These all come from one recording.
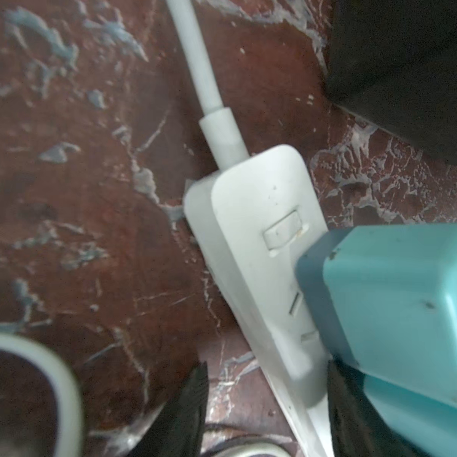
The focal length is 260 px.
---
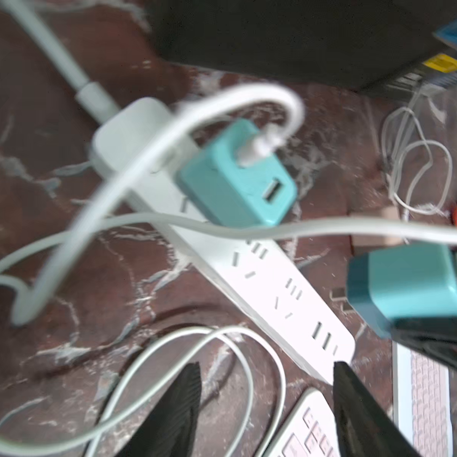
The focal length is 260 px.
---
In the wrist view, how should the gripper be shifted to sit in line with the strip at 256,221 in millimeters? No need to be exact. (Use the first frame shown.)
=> Left by 3 mm / up by 53 mm.
